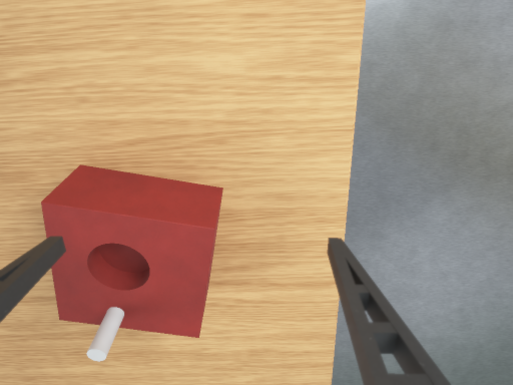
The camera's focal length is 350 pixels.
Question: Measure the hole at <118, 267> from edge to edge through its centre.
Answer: 4.1 cm.

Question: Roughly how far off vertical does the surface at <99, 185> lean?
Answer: 0 deg.

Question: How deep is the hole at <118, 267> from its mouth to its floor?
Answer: 1.7 cm.

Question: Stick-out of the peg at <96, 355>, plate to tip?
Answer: 3.3 cm.

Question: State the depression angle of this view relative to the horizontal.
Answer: 60 deg.

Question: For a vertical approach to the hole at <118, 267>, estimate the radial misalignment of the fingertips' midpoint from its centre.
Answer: 11.4 cm.

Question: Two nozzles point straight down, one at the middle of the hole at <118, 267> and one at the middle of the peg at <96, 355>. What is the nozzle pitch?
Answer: 4.4 cm.

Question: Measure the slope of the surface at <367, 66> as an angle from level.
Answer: 0 deg.

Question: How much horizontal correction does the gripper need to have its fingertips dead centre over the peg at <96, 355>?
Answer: 15.5 cm.

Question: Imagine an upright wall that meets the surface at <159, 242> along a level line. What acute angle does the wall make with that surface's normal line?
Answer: 0 deg.

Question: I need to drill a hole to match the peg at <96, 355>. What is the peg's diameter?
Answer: 1.2 cm.

